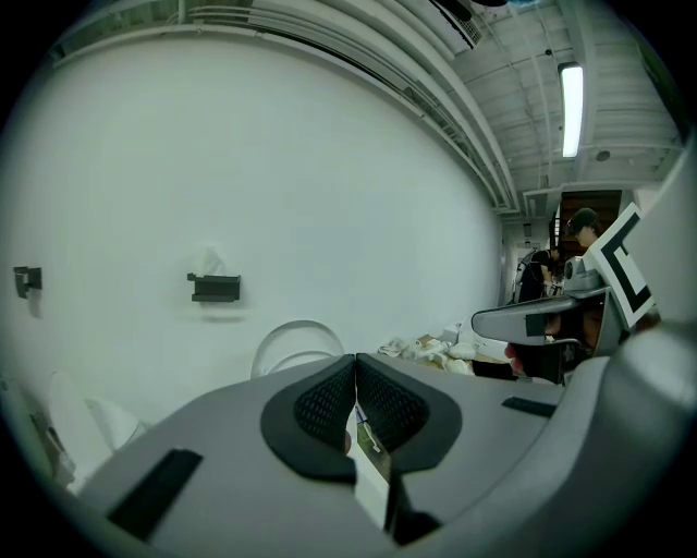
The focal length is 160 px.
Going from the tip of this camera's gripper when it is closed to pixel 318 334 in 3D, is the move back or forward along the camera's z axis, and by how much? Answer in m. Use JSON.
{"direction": "forward", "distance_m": 0.462}

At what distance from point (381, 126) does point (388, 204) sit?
576 millimetres

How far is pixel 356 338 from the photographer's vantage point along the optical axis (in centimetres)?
85.8

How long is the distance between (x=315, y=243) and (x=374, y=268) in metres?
0.35

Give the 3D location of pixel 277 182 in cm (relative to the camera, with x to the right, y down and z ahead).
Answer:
(-30.2, -38.4, 58.8)

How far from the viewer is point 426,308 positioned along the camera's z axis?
1.20 meters

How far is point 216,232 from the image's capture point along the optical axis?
0.49 metres

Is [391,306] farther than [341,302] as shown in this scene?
Yes

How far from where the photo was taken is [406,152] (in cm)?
100.5

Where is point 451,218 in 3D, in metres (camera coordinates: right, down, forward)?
(0.956, -0.553, 1.385)

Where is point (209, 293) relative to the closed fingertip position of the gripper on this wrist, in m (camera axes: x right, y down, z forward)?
(-0.480, 0.005, 0.340)

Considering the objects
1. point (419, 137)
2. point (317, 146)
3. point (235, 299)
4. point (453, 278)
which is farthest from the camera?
point (453, 278)

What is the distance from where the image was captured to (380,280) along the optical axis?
3.013 feet

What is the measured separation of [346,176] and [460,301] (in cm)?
165.0

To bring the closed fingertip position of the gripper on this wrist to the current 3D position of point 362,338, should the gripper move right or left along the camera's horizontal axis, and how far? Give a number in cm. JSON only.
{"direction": "right", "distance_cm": 5.3}

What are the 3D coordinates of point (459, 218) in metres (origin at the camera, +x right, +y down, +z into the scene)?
(1.123, -0.604, 1.488)

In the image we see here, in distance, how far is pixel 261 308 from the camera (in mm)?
598

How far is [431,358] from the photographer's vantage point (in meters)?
0.87

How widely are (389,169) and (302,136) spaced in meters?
0.55

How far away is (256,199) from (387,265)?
0.73 metres

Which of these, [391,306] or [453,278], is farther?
[453,278]

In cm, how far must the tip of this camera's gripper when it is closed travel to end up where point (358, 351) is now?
84.7

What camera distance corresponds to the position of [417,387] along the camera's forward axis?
2.57 inches

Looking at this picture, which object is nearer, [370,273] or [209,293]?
[209,293]

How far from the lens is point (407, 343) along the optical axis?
3.192 feet

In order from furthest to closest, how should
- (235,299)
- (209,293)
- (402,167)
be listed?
(402,167)
(235,299)
(209,293)

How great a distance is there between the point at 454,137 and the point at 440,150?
29.4 centimetres
